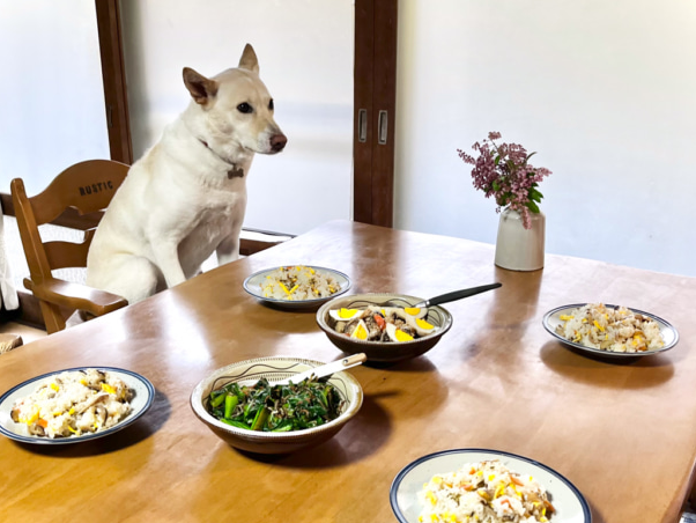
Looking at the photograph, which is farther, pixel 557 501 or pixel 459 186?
pixel 459 186

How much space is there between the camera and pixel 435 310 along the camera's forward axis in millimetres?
1281

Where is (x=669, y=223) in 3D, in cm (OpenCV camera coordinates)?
(99, -12, 214)

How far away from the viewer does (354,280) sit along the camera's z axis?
1606 mm

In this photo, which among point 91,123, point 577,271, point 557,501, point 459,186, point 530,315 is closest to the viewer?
point 557,501

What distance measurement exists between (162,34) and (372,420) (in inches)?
98.2

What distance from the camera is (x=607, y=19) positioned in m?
2.12

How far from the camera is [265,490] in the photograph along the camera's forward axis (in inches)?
33.1

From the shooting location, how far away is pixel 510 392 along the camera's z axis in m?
1.09

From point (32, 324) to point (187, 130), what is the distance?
1.93 metres

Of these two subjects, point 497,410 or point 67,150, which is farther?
point 67,150

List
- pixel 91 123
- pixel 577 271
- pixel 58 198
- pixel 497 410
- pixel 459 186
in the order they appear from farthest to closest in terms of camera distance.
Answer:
pixel 91 123, pixel 459 186, pixel 58 198, pixel 577 271, pixel 497 410

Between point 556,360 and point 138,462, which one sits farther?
point 556,360

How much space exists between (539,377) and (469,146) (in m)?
1.41

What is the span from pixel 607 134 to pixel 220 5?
1606mm

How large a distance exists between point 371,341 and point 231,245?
3.97ft

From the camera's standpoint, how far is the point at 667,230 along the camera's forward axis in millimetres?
2150

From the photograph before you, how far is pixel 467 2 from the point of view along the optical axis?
2344 millimetres

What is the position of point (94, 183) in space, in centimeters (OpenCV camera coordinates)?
(-80, -25, 219)

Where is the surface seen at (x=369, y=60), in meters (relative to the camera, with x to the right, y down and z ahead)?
(0.08, -0.73, 2.53)

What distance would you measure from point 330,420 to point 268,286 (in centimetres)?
59

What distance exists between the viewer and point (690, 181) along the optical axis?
2.09m

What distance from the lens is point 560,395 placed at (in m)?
1.09
